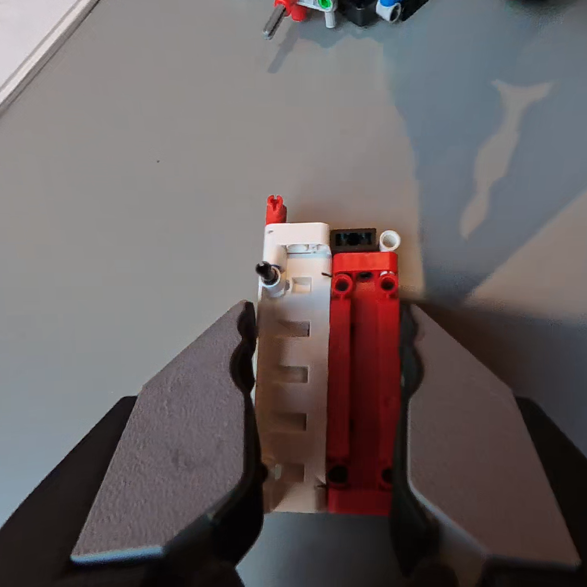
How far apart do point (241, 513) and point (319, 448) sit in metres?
0.063

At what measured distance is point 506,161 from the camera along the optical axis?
16.9 cm

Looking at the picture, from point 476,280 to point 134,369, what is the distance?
5.25 inches

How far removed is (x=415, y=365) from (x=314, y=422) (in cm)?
4.6

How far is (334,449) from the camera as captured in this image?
0.126m

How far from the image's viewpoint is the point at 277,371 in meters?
0.140

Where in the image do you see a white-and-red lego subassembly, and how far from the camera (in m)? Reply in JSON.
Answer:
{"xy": [329, 366], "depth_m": 0.137}

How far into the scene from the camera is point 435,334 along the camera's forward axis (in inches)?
4.31

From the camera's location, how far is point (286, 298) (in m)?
0.148

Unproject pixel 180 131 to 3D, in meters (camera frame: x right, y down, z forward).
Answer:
(-0.048, -0.069, 0.202)

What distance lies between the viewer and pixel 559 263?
149 mm

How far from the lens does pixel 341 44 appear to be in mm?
205

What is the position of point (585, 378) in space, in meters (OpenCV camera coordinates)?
(0.100, 0.029, 0.133)

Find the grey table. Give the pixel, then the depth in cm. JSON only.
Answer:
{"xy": [99, 279], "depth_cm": 18.1}

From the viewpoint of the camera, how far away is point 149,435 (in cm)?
8.2
